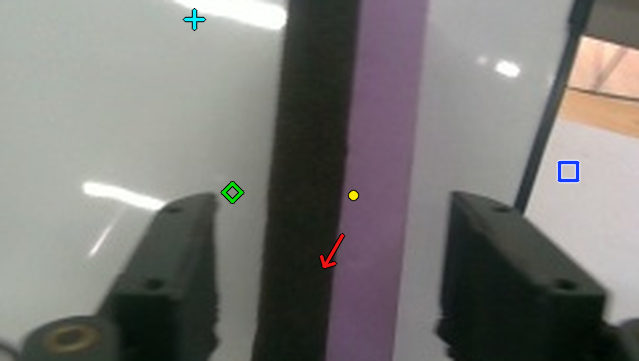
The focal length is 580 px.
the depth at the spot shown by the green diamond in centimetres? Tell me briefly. Roughly 16.1cm from the viewpoint.
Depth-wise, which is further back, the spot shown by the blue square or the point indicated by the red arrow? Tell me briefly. The spot shown by the blue square is more distant.
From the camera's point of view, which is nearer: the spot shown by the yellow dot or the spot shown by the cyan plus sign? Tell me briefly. It's the spot shown by the yellow dot.
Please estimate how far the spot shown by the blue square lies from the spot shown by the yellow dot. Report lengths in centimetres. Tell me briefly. roughly 30.7cm
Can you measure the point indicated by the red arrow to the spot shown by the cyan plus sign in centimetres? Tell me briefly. approx 11.1cm
